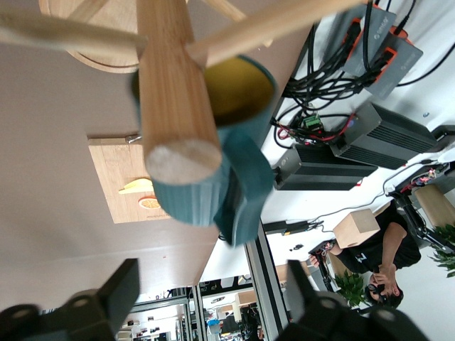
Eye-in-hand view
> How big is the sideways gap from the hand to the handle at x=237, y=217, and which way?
Right by 1.4 cm.
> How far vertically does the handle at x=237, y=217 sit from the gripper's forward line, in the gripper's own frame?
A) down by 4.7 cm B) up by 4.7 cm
B) up by 4.7 cm
